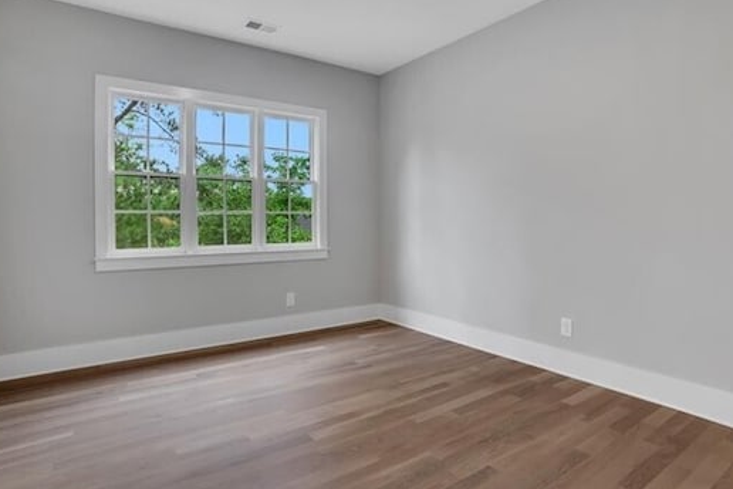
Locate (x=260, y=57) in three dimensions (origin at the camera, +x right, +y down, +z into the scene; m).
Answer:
(-1.00, -1.77, 4.09)

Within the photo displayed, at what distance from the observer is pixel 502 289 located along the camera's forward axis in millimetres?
3650

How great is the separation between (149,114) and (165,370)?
2078mm

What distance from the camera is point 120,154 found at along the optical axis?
3.53 meters

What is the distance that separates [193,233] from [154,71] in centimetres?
138

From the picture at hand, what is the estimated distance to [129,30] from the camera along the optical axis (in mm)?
3457

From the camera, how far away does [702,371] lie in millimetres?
2549

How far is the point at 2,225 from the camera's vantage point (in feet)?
10.1

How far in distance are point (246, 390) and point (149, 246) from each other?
1552 millimetres

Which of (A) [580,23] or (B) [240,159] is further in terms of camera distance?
(B) [240,159]

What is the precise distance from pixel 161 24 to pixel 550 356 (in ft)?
13.4

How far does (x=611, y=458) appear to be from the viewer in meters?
2.11

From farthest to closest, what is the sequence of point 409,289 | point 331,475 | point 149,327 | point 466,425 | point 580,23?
1. point 409,289
2. point 149,327
3. point 580,23
4. point 466,425
5. point 331,475

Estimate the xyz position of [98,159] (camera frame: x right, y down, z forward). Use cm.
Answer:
(-207, -66, 338)

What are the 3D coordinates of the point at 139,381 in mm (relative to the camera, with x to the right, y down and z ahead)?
(-1576, 950, 3103)

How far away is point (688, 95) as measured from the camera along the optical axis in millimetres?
2517

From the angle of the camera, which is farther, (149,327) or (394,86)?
(394,86)

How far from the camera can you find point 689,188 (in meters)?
2.54

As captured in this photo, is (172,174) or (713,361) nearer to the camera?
(713,361)

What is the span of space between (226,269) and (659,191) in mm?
3370

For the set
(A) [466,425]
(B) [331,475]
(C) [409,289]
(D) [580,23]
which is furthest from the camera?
(C) [409,289]

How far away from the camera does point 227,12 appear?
11.0ft

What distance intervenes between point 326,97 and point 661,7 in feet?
9.60
